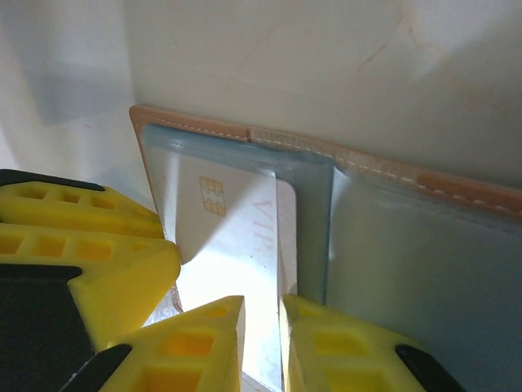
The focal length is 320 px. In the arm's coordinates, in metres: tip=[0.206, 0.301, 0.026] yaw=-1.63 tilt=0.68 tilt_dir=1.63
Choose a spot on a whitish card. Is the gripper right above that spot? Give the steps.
Whitish card: at (236, 245)
Spot straight below the gripper: (271, 303)
Error right in the image ≈ -0.013 m
Error up in the image ≈ 0.016 m
Image right, in the arm's axes = (cos(yaw), sin(yaw)) = (cos(-1.63), sin(-1.63)) = (-0.059, -0.998)
Image up, in the arm's axes = (-sin(yaw), cos(yaw)) = (0.998, -0.059)
Move = error right × image right + error up × image up = -0.013 × (-0.059, -0.998) + 0.016 × (0.998, -0.059) = (0.017, 0.012) m
Target = tip + move = (0.206, 0.301) + (0.017, 0.012) = (0.223, 0.313) m
Length of the move = √(0.017² + 0.012²) = 0.021 m
Lined up (within 0.02 m)? 0.021 ≥ 0.02, so no
